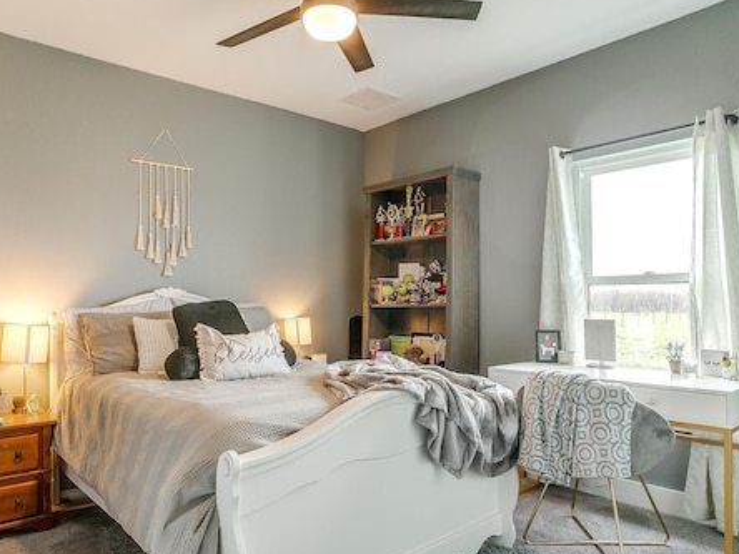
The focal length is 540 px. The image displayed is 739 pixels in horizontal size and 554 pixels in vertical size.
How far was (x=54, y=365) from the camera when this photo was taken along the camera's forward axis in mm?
3078

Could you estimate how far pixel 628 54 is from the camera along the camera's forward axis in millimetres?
3131

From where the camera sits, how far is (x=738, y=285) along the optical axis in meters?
2.54

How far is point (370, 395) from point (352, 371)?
587mm

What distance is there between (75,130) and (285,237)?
1560 mm

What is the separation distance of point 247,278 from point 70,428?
165 cm

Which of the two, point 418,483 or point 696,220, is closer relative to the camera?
point 418,483

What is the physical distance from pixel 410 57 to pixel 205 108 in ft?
4.93

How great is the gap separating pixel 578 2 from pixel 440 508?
2474 millimetres

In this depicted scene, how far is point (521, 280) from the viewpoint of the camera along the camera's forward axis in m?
3.59

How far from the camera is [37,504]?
2642mm

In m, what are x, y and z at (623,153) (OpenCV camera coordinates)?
(1.47, -0.71, 3.15)

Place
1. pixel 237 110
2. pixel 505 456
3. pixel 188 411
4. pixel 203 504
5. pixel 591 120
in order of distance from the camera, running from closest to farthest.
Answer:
pixel 203 504, pixel 188 411, pixel 505 456, pixel 591 120, pixel 237 110

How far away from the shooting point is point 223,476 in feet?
4.70

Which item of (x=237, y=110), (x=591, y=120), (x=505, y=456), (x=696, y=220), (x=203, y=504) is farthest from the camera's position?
(x=237, y=110)

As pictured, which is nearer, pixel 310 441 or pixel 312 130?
pixel 310 441

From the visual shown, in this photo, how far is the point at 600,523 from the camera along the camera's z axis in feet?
8.73

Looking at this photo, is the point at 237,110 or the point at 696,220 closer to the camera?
the point at 696,220

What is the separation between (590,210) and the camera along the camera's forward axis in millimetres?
3340

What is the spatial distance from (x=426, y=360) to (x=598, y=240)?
1429mm

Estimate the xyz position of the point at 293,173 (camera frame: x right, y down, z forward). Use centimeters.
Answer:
(-60, -81, 435)

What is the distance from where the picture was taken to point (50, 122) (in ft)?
10.7

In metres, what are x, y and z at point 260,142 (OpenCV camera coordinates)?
(-0.82, -1.01, 4.16)
